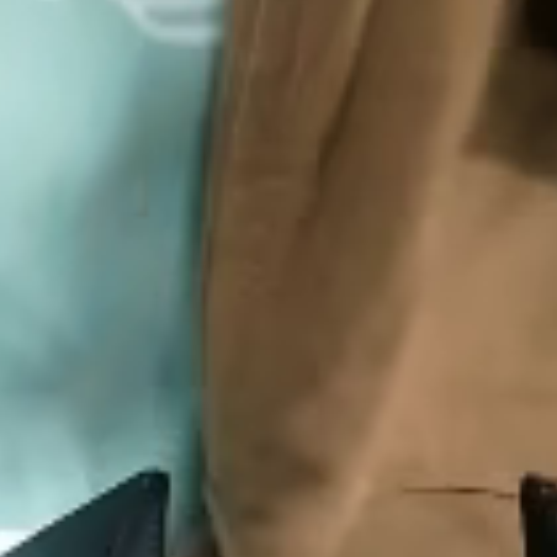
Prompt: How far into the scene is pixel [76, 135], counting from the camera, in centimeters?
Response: 16.7 cm

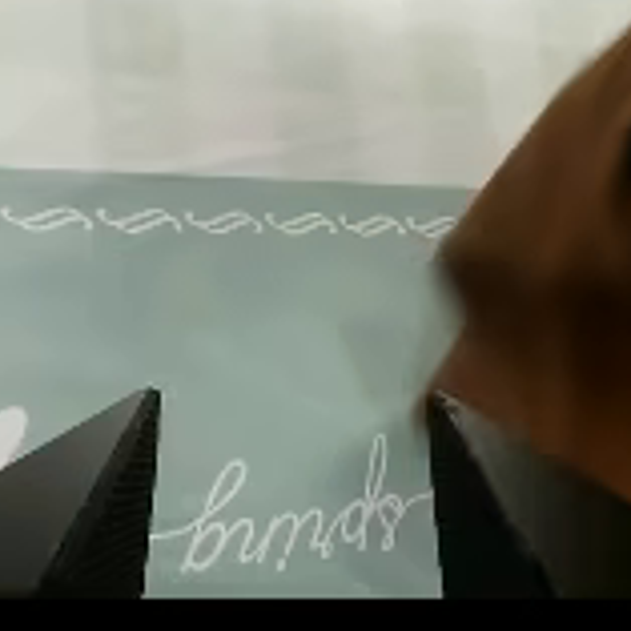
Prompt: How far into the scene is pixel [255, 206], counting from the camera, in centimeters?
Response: 38.0 cm

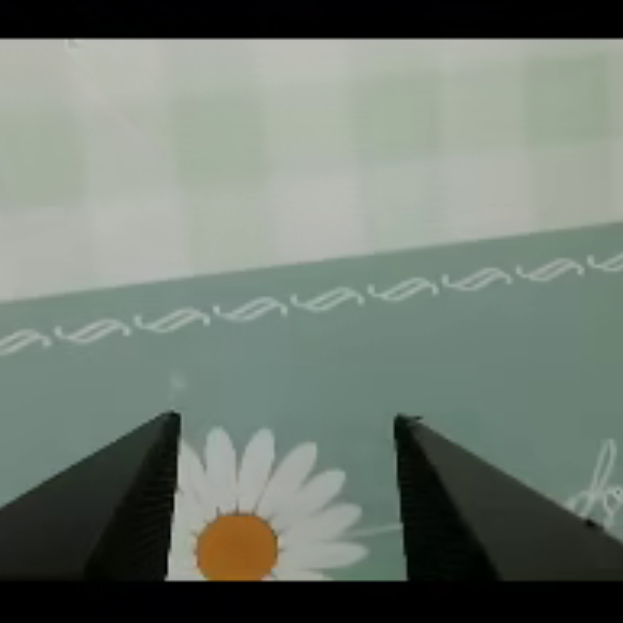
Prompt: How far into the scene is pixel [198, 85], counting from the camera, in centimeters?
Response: 33.1 cm

